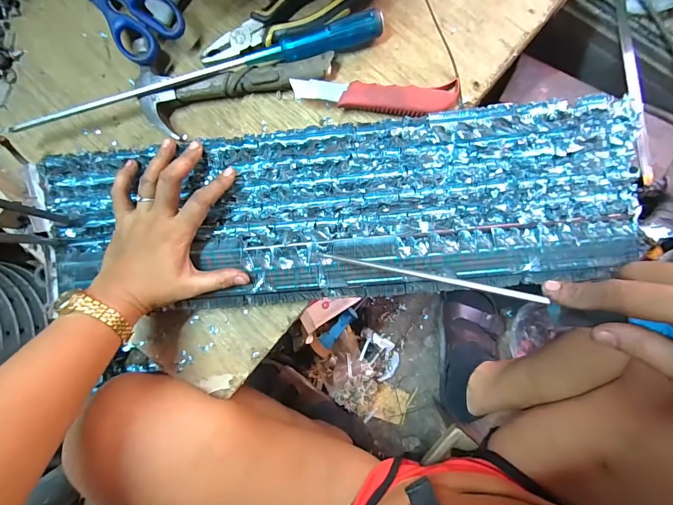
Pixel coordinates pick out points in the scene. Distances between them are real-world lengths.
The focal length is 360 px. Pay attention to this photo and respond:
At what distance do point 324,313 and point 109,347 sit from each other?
15.75 inches

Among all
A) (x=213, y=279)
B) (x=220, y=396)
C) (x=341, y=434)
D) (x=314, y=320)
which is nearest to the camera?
(x=213, y=279)

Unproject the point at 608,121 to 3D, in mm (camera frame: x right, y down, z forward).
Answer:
(250, -121, 330)

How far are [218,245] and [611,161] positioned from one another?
382mm

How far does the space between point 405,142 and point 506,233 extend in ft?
0.424

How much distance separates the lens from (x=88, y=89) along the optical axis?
0.394 m

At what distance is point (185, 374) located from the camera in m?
0.388

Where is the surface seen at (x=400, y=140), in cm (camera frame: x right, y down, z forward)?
(6.0, -10.7, 33.9)

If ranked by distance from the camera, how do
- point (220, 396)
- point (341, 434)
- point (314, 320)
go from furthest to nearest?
1. point (314, 320)
2. point (341, 434)
3. point (220, 396)

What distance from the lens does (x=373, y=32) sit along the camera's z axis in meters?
0.351

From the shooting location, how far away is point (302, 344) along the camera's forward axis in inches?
26.96

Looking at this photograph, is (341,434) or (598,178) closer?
(598,178)

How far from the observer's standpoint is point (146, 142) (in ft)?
1.280

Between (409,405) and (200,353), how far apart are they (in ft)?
1.513

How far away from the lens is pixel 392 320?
690 millimetres

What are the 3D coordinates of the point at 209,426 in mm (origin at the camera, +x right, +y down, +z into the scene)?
(-123, 167, 345)

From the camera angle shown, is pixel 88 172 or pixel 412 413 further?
pixel 412 413

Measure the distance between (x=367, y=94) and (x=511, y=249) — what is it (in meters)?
0.205

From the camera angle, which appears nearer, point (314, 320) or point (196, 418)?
point (196, 418)

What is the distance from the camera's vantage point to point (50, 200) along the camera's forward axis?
0.359 m

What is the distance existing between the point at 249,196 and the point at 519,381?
399mm

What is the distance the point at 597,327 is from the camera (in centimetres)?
22.2

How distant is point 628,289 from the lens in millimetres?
195
